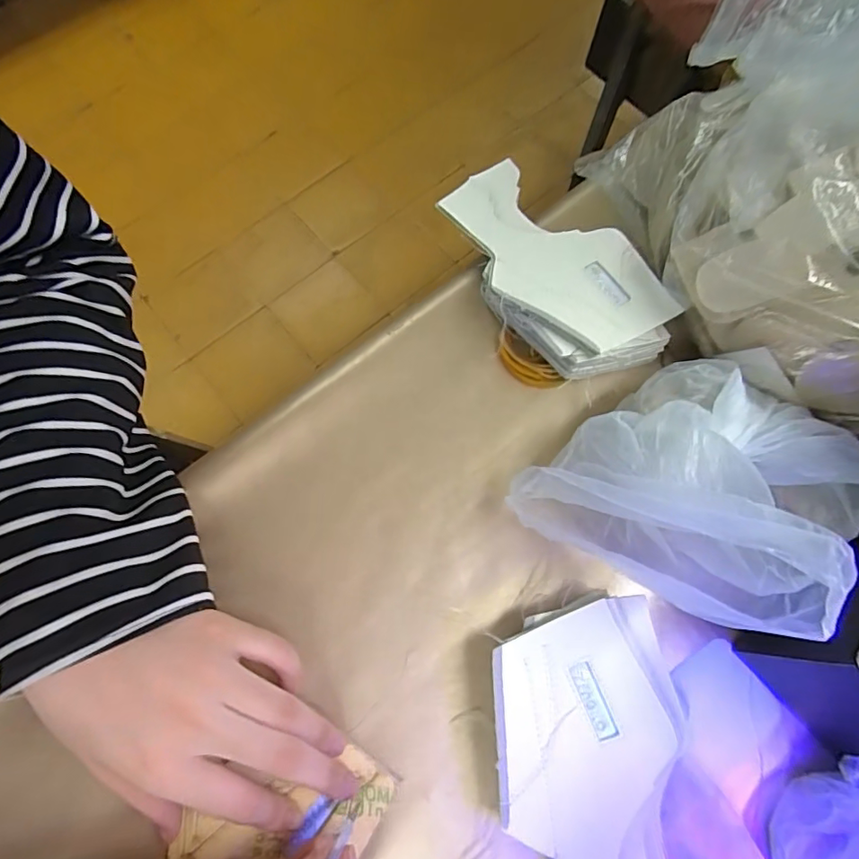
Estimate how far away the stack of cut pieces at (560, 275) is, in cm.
34.7
